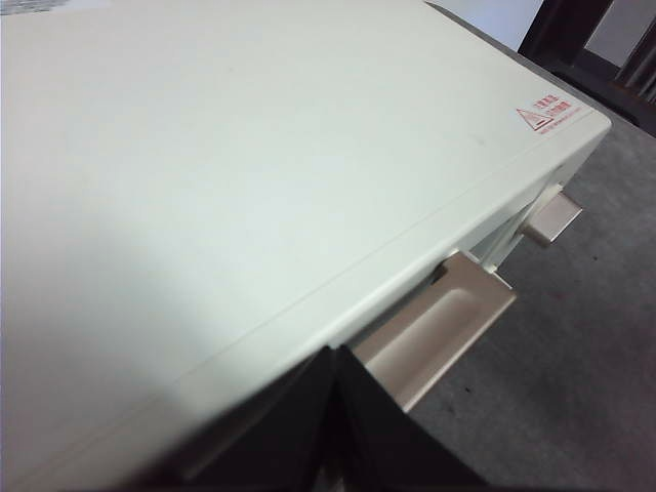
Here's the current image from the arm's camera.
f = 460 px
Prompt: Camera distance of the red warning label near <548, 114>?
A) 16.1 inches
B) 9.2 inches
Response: B)

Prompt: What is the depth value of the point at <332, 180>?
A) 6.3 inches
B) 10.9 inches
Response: A)

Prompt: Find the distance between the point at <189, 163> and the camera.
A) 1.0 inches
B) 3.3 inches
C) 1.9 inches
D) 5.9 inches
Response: D)

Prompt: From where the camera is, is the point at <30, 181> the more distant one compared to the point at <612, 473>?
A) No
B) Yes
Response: A)

